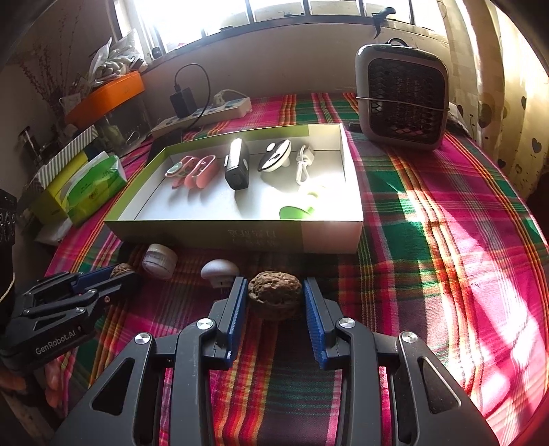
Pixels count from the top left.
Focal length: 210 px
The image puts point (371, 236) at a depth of 14.9 centimetres.
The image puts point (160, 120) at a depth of 54.8 centimetres.
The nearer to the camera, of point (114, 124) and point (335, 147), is point (335, 147).
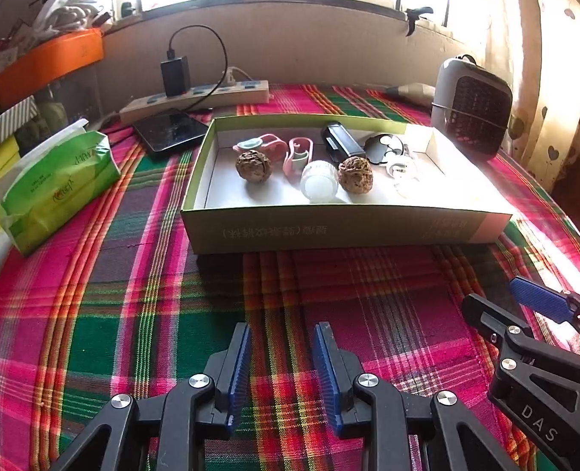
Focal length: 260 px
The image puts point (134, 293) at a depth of 13.7 centimetres.
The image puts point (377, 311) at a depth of 13.5 centimetres.
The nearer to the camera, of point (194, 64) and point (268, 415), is point (268, 415).
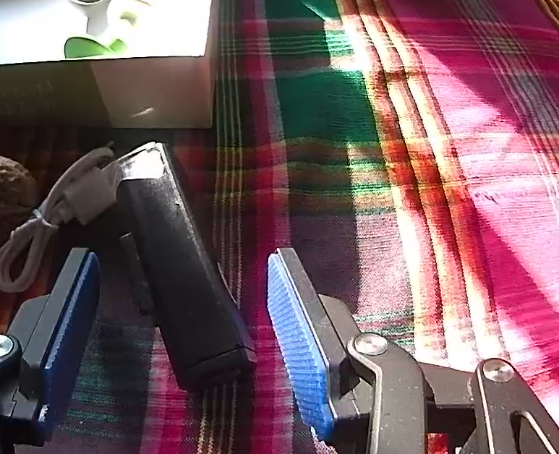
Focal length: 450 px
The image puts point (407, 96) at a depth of 17.3 centimetres.
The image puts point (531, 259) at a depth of 14.1 centimetres.
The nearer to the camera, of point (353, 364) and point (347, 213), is point (353, 364).
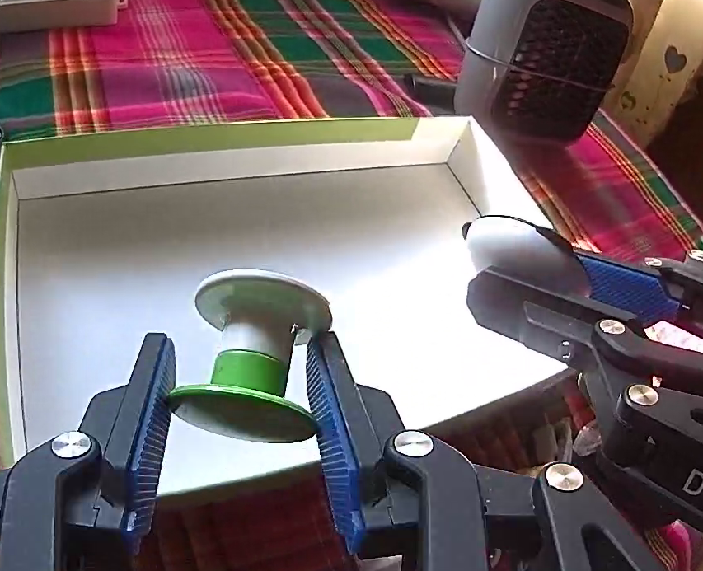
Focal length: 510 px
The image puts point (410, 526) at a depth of 7.4 centimetres.
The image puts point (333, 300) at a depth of 21.8 centimetres.
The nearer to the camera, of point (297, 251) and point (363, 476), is point (363, 476).
